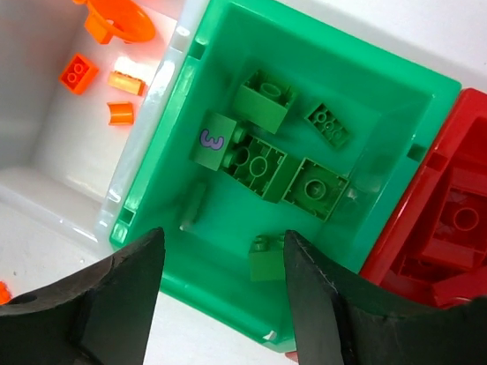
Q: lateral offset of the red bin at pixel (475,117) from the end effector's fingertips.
11.0 cm to the right
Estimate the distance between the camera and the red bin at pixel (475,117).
15.0 cm
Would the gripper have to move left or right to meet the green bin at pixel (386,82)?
right
